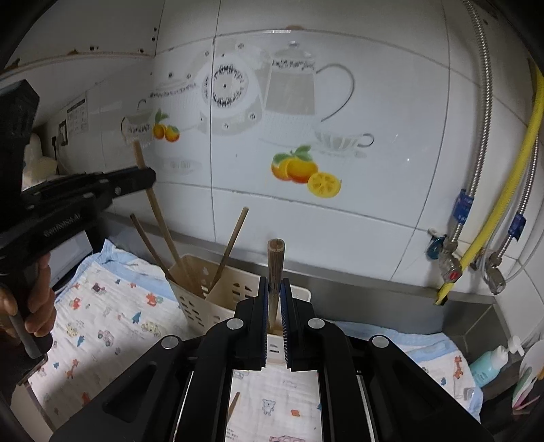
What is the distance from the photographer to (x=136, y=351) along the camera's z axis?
10.77 inches

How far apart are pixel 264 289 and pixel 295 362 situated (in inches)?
1.98

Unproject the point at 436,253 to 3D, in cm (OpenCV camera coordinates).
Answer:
(26.4, 3.5, 25.8)

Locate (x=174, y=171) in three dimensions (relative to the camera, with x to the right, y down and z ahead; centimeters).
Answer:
(-17.3, -10.7, 33.4)

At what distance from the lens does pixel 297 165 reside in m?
0.275

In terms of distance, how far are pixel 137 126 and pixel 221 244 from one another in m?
0.291

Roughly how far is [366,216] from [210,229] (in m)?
0.269

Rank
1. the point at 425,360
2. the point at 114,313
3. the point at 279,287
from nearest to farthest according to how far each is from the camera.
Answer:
the point at 279,287, the point at 425,360, the point at 114,313

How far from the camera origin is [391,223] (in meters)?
0.274

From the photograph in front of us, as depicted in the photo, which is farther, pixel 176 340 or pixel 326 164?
pixel 326 164

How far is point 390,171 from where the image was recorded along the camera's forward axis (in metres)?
0.239

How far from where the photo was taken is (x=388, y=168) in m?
0.238

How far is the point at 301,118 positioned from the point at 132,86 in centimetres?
33.2

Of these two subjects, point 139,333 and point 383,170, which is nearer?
point 383,170

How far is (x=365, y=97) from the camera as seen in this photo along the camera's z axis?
0.201 meters

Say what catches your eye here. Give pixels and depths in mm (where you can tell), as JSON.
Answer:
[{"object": "holder", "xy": [217, 302]}, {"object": "patterned baby cloth", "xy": [102, 323], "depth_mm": 299}, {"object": "loose chopstick", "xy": [234, 404], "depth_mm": 231}, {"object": "soap bottle", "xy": [489, 364]}, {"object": "tiled wall", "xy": [340, 221], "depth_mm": 299}, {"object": "yellow hose", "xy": [503, 193]}]

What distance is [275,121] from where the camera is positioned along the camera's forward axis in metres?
0.251

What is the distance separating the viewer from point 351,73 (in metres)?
0.189
